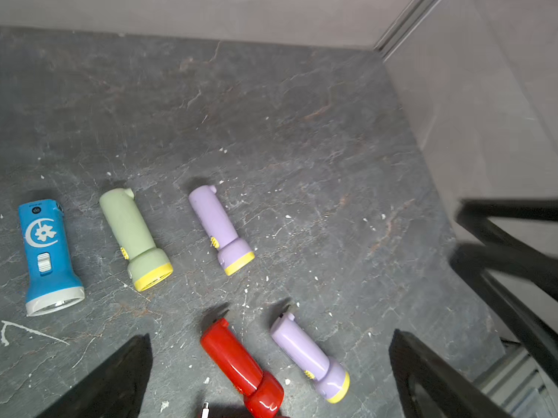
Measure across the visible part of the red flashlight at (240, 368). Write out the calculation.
Physical size ≈ 12.4 cm
Edge pixels: (207, 329), (276, 412)
Size in the image = √((276 - 207)² + (412 - 329)²) = 108 px
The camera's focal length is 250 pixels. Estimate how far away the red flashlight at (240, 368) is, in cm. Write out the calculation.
Depth = focal length × physical size / size in the image = 250 × 12.4 / 108 = 28.7 cm
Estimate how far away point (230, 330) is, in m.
0.321
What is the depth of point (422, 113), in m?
0.634
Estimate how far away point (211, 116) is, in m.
0.421
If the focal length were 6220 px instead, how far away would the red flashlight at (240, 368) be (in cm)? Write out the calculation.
Depth = focal length × physical size / size in the image = 6220 × 12.4 / 108 = 714.1 cm
